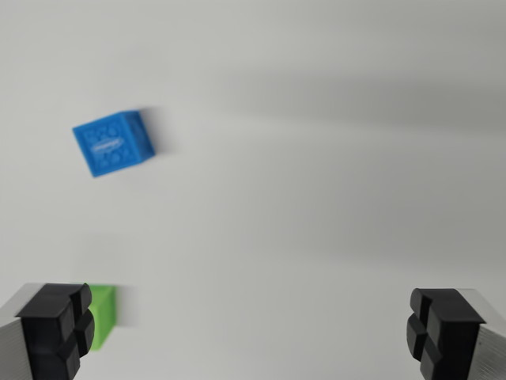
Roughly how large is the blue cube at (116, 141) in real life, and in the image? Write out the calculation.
True size ≈ 6.8 cm
Opposite edges: (83, 153), (146, 132)
Size in pixels = √((146 − 83)² + (153 − 132)²) = 66 px
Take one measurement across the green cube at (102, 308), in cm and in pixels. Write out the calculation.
True size ≈ 6.5 cm
Opposite edges: (102, 285), (102, 343)
Size in pixels = 343 − 285 = 58 px
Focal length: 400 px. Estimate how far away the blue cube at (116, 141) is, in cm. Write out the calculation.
Depth = focal length × true size ÷ size in pixels = 400 × 6.8 ÷ 66 = 41.2 cm
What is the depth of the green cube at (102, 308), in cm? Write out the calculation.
Depth = focal length × true size ÷ size in pixels = 400 × 6.5 ÷ 58 = 44.8 cm
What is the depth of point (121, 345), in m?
0.51
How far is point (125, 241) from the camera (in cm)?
47.8
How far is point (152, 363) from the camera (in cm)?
51.3
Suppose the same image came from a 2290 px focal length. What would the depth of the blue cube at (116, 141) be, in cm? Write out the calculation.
Depth = focal length × true size ÷ size in pixels = 2290 × 6.8 ÷ 66 = 235.9 cm
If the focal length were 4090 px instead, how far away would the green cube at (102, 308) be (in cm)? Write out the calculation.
Depth = focal length × true size ÷ size in pixels = 4090 × 6.5 ÷ 58 = 458.4 cm
